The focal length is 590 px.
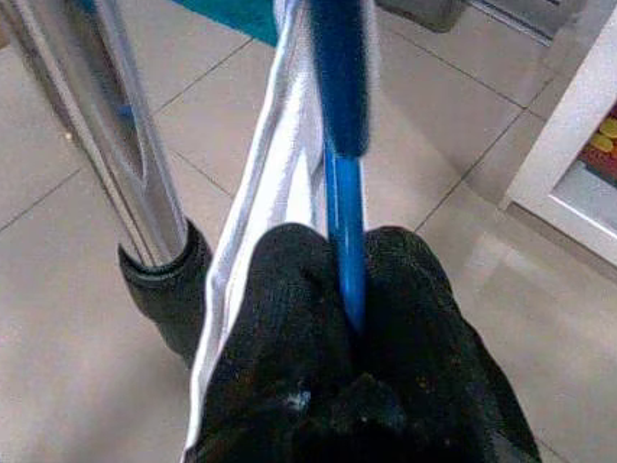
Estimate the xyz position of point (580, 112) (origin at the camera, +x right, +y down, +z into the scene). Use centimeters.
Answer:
(37.0, -16.3, 79.7)

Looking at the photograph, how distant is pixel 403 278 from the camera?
75 mm

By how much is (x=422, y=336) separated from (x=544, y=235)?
40.66 inches

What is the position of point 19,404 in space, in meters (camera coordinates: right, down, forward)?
(-0.443, 0.265, 0.896)

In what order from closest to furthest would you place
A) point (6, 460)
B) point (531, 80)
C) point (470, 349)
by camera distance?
point (470, 349)
point (6, 460)
point (531, 80)

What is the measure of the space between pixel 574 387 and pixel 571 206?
0.28 m

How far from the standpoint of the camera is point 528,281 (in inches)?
38.67

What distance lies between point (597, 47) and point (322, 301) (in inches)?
30.30

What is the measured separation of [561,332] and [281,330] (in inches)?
38.55

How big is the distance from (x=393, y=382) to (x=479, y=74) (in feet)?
4.02

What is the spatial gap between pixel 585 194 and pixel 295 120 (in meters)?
0.94

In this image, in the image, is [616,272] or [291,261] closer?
[291,261]

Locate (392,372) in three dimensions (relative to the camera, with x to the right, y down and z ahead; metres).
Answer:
(0.009, 0.016, 0.066)

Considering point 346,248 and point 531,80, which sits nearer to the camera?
point 346,248

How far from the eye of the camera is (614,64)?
71.9 centimetres

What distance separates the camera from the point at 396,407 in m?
0.06

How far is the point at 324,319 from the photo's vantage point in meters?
0.07

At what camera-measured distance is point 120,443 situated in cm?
87.3

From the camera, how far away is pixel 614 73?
0.73 metres

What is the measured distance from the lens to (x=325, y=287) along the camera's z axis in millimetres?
73

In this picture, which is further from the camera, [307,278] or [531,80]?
[531,80]

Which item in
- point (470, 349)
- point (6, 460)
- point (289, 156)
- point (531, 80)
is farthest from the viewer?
point (531, 80)

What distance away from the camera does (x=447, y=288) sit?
7.8cm
